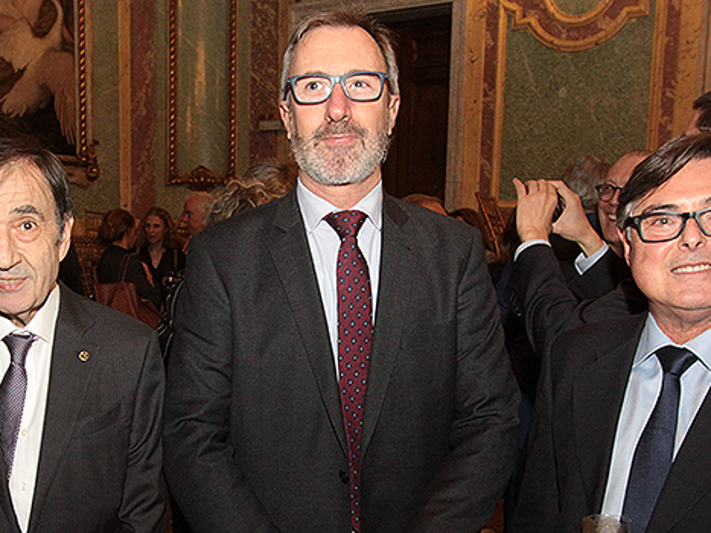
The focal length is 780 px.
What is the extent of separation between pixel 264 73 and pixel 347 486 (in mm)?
7428

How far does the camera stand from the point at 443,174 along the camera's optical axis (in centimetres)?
879

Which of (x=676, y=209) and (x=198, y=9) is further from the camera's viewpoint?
(x=198, y=9)

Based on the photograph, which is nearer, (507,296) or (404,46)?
(507,296)

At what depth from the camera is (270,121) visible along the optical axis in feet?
28.1

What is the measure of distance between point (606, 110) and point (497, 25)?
130 centimetres

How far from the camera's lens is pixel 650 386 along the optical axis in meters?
1.69

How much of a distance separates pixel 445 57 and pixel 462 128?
3.80ft

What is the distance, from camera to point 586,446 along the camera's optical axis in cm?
167

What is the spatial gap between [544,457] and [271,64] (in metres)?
7.48

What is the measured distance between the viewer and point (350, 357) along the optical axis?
1723 mm

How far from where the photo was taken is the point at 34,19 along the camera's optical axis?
21.7 ft

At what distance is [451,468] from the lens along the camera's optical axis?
1745 millimetres

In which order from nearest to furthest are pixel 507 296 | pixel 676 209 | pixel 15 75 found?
pixel 676 209 → pixel 507 296 → pixel 15 75

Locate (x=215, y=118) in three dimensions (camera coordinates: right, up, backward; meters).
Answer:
(-1.52, 1.61, -8.37)

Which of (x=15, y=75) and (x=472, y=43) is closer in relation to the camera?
(x=15, y=75)

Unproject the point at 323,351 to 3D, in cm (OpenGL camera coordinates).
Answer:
(-7, -18, -169)

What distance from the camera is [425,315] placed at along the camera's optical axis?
5.77ft

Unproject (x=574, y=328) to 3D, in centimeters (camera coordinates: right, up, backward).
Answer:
(51, -15, -198)

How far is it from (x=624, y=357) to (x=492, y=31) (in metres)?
6.51

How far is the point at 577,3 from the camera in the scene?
7.41 m

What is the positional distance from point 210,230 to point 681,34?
6396 millimetres

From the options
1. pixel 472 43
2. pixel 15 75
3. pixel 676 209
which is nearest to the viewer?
pixel 676 209
